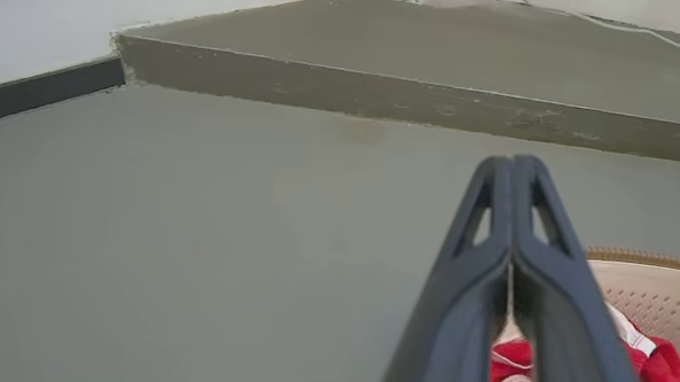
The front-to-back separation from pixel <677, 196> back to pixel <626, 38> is 20.0 centimetres.
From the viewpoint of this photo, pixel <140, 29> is 81.8 centimetres away.
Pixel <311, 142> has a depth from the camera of 78.3 centimetres.
